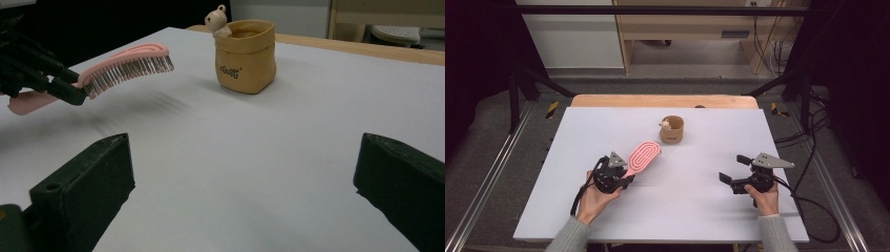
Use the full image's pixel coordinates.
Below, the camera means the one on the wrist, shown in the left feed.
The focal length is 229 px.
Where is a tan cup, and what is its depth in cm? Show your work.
Position in the image: (244, 55)
Edge pixels: (215, 57), (274, 56)
Size in the image = sqrt((274 - 215)^2 + (57 - 56)^2) = 59 px
Actual size ≈ 7.6 cm
Distance = focal length * actual size / size in the image = 229 * 7.6 / 59 = 29.5 cm
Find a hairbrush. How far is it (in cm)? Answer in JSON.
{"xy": [126, 65], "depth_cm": 27.4}
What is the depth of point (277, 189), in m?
0.187
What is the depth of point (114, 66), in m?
0.271
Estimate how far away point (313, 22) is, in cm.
136.2
